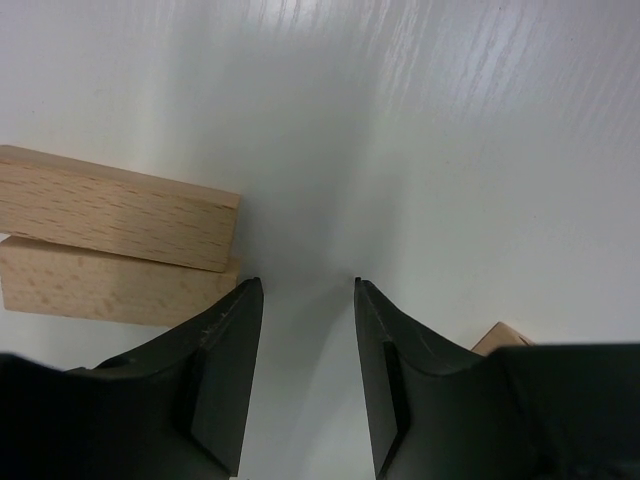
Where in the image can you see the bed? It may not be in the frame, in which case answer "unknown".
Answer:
unknown
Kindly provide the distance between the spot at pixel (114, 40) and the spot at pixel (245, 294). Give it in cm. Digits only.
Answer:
8.4
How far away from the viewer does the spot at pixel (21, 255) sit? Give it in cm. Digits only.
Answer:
12.4
